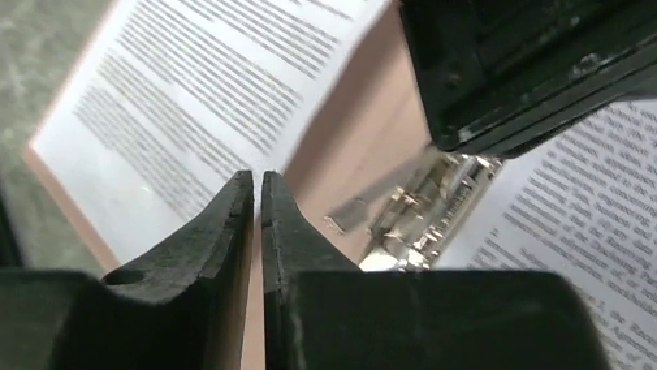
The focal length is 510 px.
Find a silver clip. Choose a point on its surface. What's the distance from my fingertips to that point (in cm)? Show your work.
Where the fingertips would meet: at (256, 183), depth ≈ 14.9 cm
Silver clip: at (427, 207), depth ≈ 22.4 cm
Forward = object depth - fingertip depth = 22.4 - 14.9 = 7.5 cm
Right of the fingertips ≈ 7.3 cm
Down from the fingertips ≈ 2.0 cm
Distance = sqrt(forward^2 + right^2 + down^2) = sqrt(7.5^2 + 7.3^2 + 2.0^2) = 10.7 cm
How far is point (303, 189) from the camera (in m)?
0.257
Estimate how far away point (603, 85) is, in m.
0.067
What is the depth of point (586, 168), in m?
0.196
